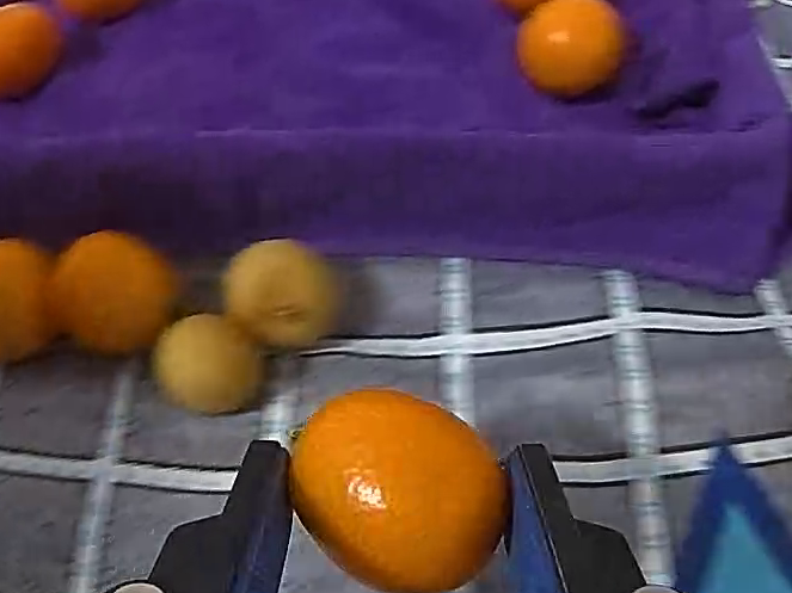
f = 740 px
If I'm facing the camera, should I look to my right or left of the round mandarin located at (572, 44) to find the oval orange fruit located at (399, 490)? Right.
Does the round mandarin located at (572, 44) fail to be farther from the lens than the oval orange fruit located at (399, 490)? No.
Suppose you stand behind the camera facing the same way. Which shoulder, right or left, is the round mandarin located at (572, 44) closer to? Right.
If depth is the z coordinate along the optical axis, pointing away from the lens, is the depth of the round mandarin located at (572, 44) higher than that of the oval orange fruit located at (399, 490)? Yes.
